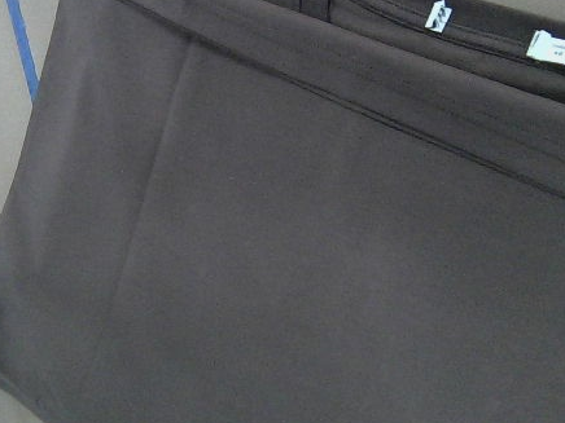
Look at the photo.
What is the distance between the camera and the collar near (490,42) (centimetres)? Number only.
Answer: 29.7
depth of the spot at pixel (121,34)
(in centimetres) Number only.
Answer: 35.7
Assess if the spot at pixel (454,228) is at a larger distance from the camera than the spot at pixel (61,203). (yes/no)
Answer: no
